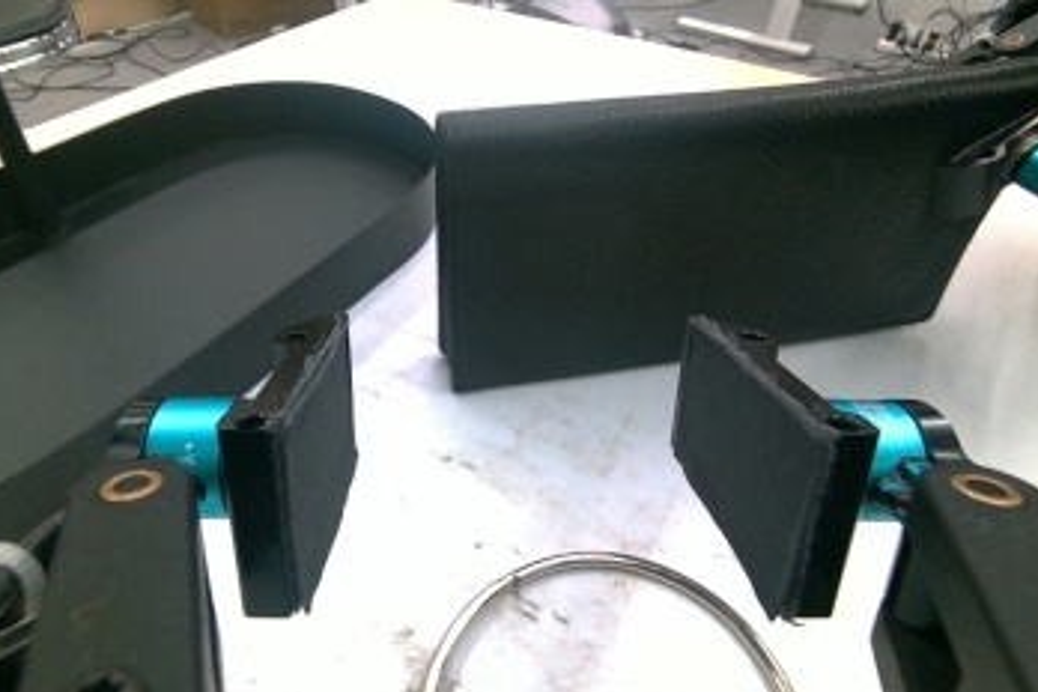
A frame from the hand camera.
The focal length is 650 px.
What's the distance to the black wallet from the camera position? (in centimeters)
roughly 20.0 centimeters
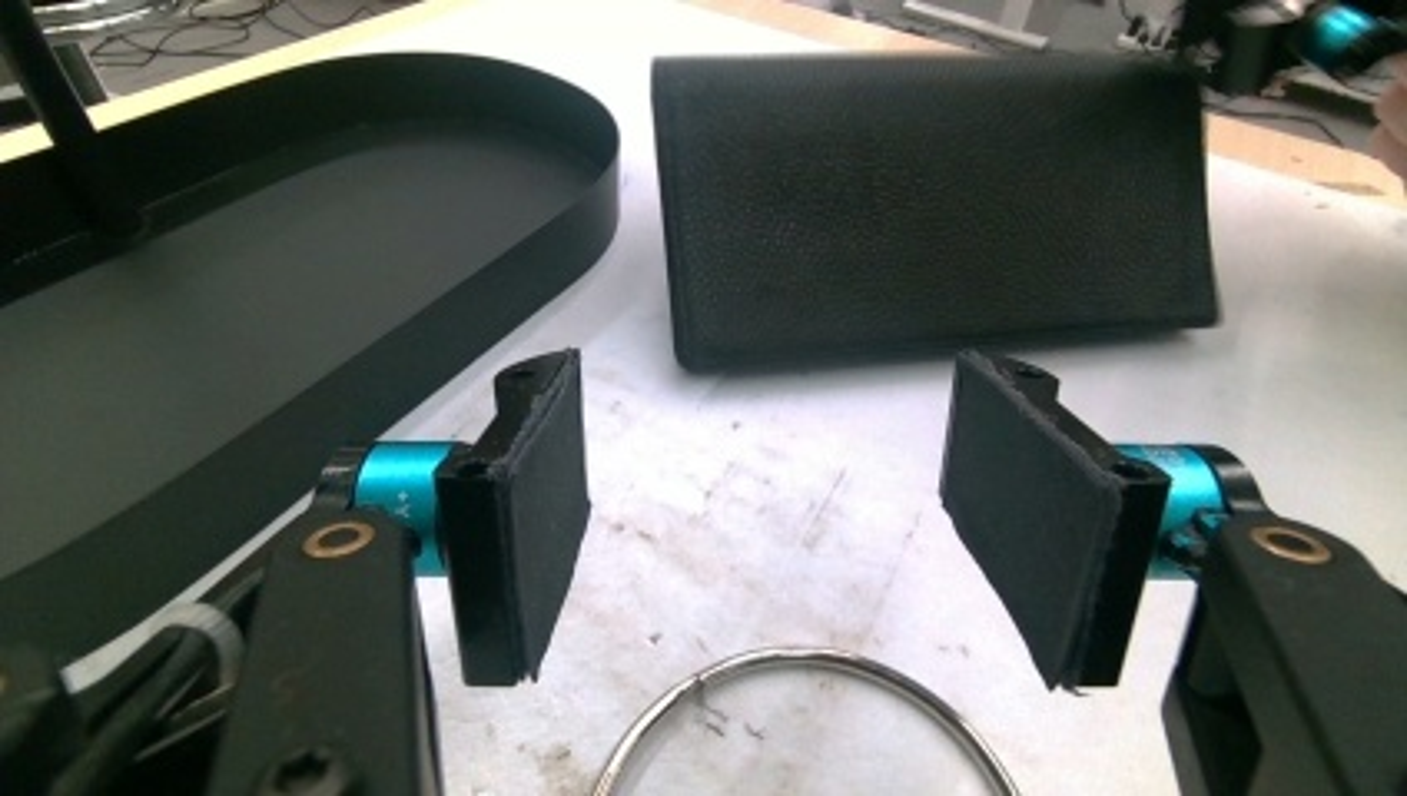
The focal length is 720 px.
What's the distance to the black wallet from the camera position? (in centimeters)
roughly 22.4 centimeters
